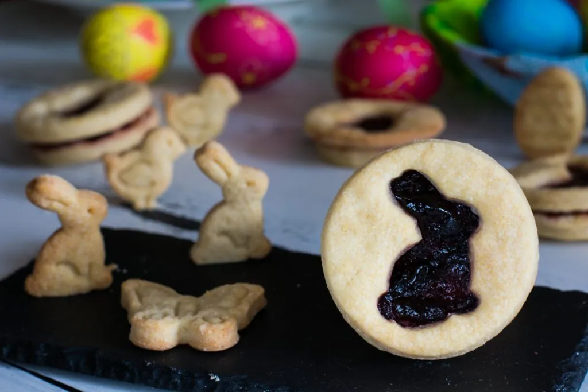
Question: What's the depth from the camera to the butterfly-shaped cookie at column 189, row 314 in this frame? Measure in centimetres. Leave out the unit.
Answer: 44.0

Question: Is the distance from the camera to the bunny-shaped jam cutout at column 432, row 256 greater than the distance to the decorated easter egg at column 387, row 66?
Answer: nope

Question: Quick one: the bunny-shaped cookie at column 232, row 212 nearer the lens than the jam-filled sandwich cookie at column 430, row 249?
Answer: nope

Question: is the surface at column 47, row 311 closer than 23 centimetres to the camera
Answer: nope

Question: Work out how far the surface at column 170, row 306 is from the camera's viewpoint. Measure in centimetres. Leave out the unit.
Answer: 44.8

